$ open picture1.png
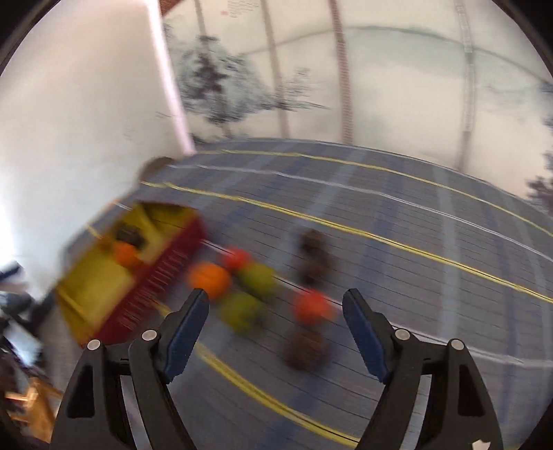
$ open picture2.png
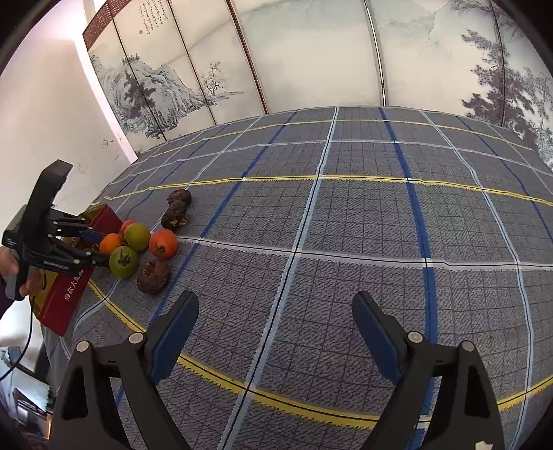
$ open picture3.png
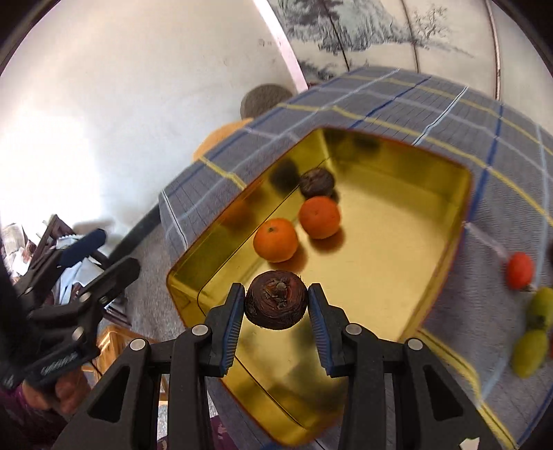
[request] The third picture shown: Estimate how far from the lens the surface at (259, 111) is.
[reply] 1397 millimeters
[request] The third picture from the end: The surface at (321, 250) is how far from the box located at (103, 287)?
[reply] 338 millimeters
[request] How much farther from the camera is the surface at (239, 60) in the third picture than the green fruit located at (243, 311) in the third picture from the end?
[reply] 991 millimeters
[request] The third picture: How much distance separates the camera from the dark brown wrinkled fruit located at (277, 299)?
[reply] 104 millimeters
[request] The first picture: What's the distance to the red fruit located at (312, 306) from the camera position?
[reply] 174 millimeters
